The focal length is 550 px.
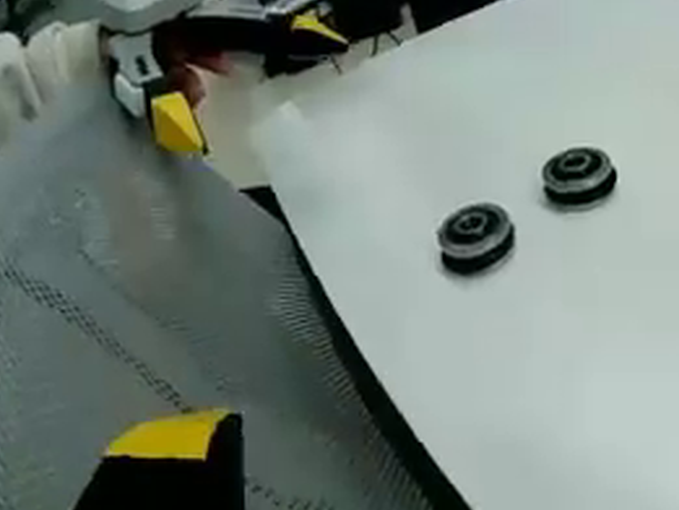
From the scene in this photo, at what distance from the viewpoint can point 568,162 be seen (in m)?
0.305

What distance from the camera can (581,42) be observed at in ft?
1.600

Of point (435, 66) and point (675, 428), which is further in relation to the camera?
point (435, 66)

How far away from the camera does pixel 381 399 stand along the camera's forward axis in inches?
10.94

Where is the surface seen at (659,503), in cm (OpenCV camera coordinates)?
(10.3, 9.5, 15.9)

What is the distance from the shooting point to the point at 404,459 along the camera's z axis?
249mm

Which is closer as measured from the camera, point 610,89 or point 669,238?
point 669,238

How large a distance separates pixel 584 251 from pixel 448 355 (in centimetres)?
9.3

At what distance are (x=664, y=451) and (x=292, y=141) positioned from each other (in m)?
0.473

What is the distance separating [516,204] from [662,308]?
0.427 feet

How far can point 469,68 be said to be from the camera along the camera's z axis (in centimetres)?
54.2

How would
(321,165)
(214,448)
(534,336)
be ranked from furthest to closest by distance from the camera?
(321,165)
(534,336)
(214,448)

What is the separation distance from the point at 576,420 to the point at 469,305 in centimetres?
9.3

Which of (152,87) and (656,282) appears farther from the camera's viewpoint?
(152,87)

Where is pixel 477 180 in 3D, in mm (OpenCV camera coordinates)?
(95, -51, 369)

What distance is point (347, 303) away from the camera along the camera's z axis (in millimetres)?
330

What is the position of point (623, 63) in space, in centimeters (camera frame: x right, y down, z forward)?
(24.6, -17.0, 41.8)

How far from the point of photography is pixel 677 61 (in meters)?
0.385

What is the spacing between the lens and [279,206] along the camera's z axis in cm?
48.1

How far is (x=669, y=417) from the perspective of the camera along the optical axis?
0.591 feet

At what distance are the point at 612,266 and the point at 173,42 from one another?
33.9 cm

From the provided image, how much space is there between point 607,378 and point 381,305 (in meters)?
0.137

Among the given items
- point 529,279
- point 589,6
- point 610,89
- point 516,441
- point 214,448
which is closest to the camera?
point 214,448
